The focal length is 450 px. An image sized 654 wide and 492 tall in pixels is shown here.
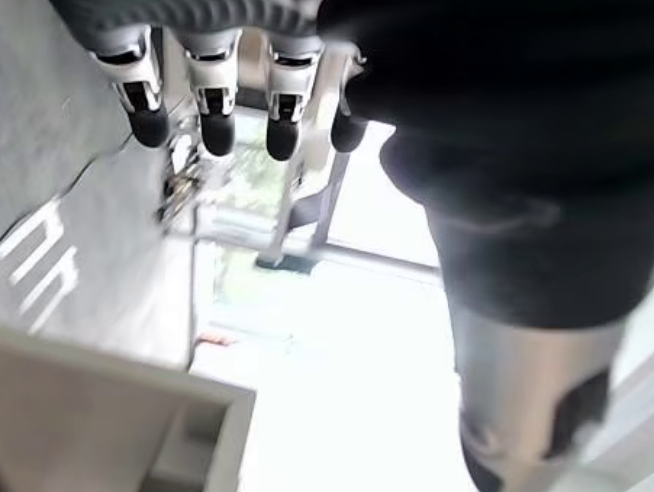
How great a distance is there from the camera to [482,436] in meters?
0.07

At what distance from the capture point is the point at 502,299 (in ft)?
0.21

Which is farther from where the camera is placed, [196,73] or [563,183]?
[196,73]

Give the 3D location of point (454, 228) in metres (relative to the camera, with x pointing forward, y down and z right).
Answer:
(0.067, -0.003, 0.018)

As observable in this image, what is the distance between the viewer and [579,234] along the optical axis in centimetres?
5.5

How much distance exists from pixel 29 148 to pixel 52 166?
126 mm

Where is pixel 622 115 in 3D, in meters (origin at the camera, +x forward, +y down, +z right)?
(0.051, -0.014, 0.032)

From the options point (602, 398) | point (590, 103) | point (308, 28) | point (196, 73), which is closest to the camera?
point (590, 103)

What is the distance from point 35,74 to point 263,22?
1.28m

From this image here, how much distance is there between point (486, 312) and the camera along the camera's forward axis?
6.9cm

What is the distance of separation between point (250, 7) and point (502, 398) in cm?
8.0

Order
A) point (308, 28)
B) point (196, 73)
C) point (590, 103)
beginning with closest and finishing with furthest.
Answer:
point (590, 103)
point (308, 28)
point (196, 73)

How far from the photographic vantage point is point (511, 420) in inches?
2.77

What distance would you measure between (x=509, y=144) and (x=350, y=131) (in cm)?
10.9

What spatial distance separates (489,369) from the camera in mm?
71

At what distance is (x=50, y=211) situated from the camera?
1275 mm

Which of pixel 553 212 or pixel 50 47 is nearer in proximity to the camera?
pixel 553 212

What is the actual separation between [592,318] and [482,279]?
0.01 meters

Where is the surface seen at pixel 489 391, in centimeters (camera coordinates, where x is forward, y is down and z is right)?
(7.2, 2.2, 2.5)

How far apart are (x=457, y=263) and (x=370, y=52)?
34mm

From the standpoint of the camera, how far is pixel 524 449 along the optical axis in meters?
0.07

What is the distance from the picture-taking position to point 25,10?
98.6 cm

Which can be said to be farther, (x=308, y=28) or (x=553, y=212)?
(x=308, y=28)
